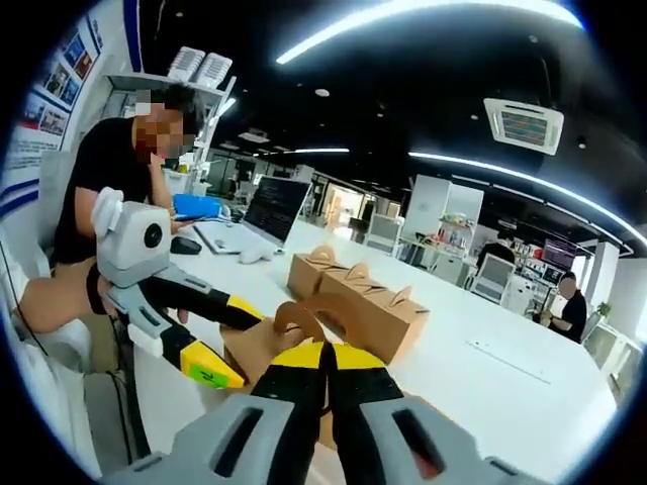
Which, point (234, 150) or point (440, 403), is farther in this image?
point (234, 150)

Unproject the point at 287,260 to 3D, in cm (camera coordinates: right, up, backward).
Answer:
(-12.7, -5.2, -67.4)

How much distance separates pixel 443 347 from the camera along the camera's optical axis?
1.192 ft

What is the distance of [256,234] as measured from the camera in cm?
81.7

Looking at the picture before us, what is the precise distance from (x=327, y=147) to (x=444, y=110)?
3339 millimetres

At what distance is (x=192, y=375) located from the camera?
11.1 cm

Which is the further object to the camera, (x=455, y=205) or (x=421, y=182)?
(x=421, y=182)

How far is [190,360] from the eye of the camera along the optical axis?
10.8 cm

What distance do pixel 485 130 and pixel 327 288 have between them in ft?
10.649

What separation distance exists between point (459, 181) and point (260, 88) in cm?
485.4

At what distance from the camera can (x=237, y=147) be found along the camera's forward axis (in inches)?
201.07

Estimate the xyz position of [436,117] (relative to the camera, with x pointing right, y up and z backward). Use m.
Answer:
(1.581, 1.835, -2.400)

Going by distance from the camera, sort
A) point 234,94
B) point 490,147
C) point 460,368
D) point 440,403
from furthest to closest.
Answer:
point 234,94 > point 490,147 > point 460,368 > point 440,403

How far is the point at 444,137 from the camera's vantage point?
9.288 feet

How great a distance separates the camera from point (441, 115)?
89.81 inches

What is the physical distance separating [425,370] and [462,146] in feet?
12.378

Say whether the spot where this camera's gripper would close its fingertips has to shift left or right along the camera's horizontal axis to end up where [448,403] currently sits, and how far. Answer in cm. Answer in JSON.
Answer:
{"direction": "right", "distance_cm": 16.3}

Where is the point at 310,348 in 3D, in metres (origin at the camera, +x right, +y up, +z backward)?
(-0.008, -0.052, -0.097)

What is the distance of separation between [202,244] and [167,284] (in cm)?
47.2

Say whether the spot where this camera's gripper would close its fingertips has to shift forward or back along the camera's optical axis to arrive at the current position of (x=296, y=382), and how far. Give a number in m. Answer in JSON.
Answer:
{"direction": "back", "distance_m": 0.061}

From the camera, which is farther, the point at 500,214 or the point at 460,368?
the point at 500,214

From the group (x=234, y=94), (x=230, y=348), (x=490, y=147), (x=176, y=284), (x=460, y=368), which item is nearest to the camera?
(x=230, y=348)

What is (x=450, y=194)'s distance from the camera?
3668 mm

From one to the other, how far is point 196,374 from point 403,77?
9.384 feet

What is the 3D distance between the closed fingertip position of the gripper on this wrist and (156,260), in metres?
0.181

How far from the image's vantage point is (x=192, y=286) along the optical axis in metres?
0.182

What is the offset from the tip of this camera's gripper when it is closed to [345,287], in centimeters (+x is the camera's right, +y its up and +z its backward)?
(2.0, -2.0, -23.8)
